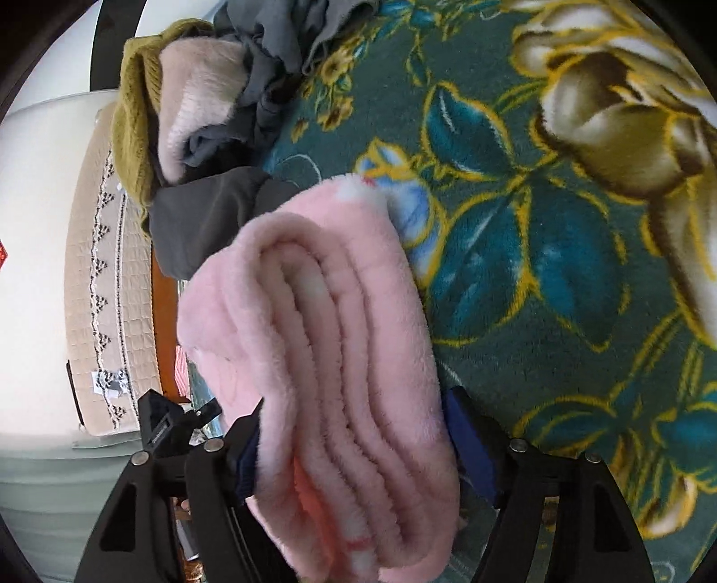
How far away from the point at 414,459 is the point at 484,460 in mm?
40

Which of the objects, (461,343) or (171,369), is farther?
(171,369)

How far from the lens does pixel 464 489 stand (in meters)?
0.106

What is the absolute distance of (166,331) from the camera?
96.5 centimetres

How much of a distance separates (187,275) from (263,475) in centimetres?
32.5

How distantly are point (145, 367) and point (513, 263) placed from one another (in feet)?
4.184

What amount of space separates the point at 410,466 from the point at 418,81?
18.9 cm

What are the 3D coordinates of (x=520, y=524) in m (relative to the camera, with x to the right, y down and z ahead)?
(0.037, 0.049, 0.041)

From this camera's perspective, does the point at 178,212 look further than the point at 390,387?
Yes

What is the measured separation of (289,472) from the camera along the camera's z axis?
0.270ft

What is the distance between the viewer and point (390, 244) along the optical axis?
0.365ft

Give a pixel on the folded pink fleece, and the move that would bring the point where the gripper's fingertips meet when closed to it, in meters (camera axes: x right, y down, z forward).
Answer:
[323, 359], offset (-0.016, -0.019, -0.025)

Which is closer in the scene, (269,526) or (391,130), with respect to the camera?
(269,526)

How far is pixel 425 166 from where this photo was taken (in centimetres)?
11.2

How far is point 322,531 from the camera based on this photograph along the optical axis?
8.6cm

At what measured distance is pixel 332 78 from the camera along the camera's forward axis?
0.513 ft

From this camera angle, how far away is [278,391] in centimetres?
8.6

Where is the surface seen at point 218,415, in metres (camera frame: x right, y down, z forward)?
(-0.182, 0.128, 0.293)
